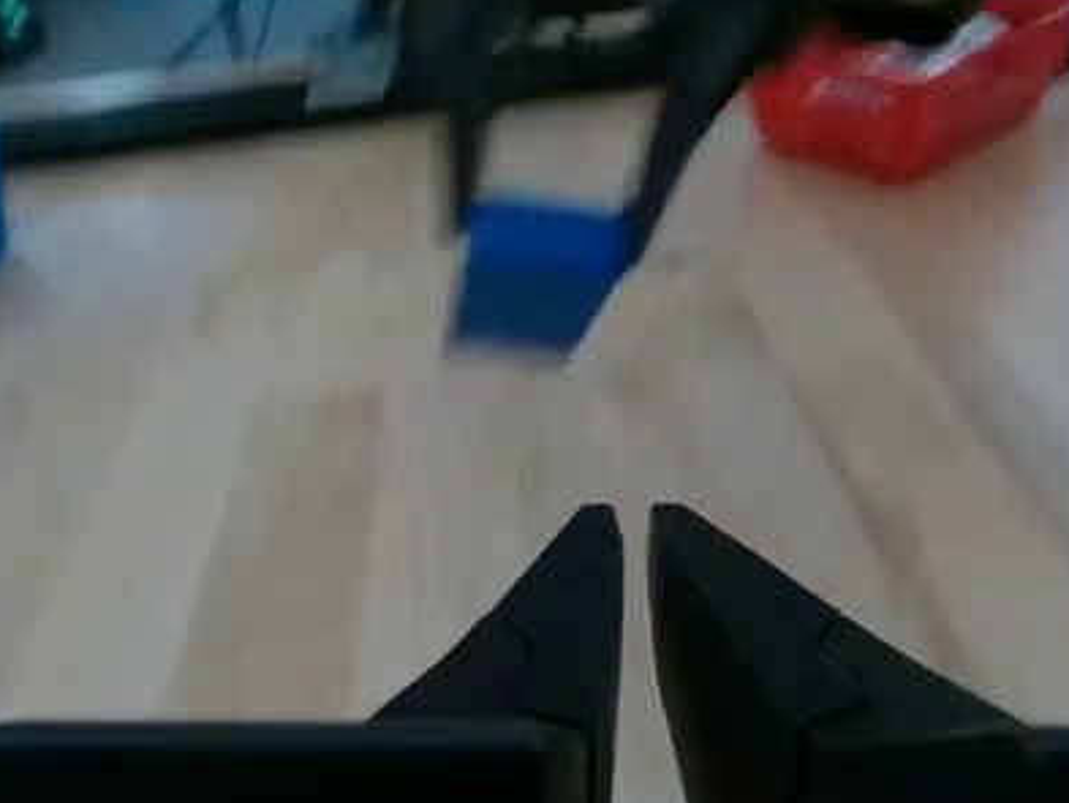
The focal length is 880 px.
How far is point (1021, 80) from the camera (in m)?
0.419
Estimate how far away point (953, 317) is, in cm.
31.6
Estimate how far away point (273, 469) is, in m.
0.290
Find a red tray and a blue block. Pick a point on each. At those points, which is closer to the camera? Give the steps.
Red tray: pixel (866, 121), depth ~ 39.7 cm
Blue block: pixel (545, 265), depth ~ 18.7 cm
Depths: 18.7 < 39.7
Closer to the camera: blue block
